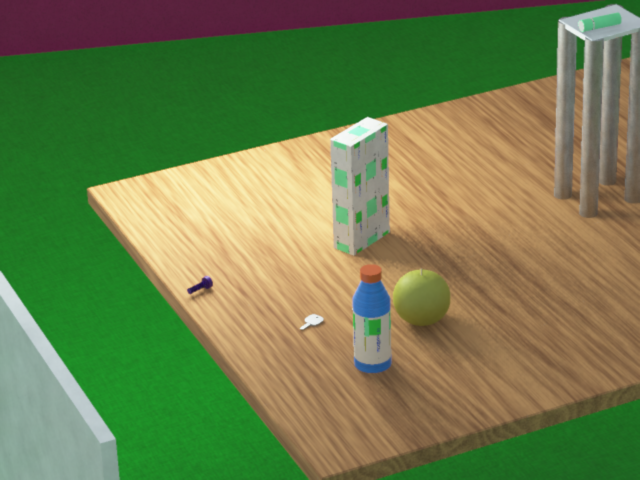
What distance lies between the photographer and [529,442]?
428.2 centimetres

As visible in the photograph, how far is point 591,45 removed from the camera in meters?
3.358

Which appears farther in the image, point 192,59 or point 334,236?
point 192,59

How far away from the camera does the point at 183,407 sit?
4.423 m

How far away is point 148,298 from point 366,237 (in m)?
1.428

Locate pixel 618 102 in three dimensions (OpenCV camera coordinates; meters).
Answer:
(0.474, -0.218, 3.528)

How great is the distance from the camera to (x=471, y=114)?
12.572 ft

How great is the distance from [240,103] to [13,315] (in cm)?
264.0

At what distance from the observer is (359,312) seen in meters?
3.097

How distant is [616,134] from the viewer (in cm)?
355.5

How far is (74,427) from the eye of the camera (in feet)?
9.303

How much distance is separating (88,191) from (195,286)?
0.391 m

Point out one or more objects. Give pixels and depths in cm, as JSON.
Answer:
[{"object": "box", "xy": [360, 185], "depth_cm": 338.1}, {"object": "bottle", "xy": [371, 322], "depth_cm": 309.8}]

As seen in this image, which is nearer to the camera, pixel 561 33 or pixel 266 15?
pixel 561 33

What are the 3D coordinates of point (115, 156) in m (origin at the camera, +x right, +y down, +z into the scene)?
(-0.494, -0.202, 5.366)

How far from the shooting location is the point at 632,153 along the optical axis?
3499 millimetres

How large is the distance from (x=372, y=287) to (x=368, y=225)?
0.359m

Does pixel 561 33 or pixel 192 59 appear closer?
pixel 561 33
